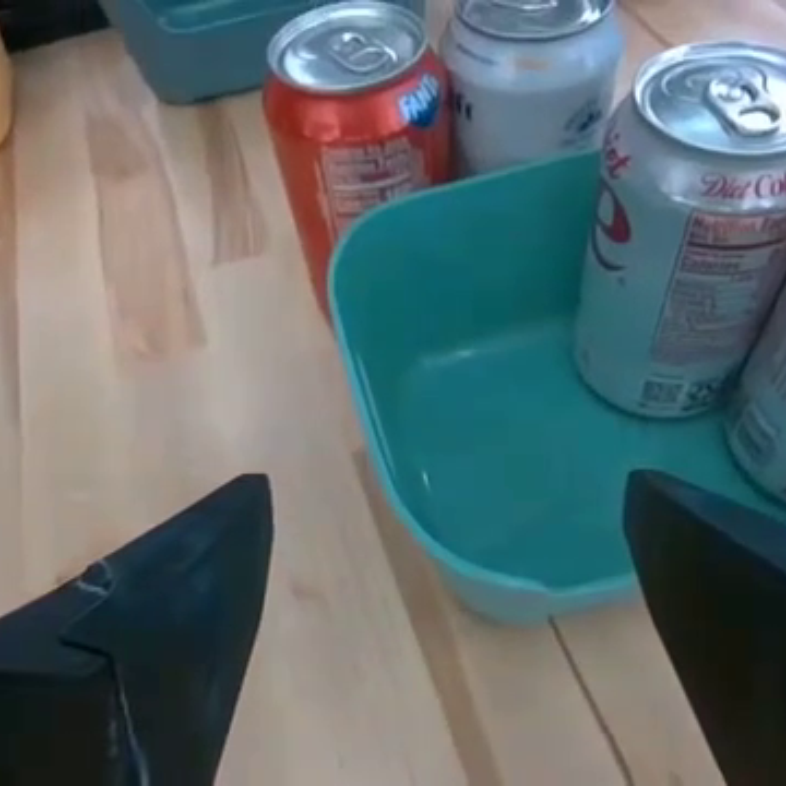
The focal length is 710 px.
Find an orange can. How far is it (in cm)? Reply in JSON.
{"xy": [354, 132], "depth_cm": 23.0}
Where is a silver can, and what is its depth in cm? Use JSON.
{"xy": [533, 77], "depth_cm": 23.3}
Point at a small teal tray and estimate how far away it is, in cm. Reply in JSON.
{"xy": [492, 470], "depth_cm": 26.8}
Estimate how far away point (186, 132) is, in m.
0.425
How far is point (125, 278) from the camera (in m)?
0.356
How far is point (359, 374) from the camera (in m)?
0.213
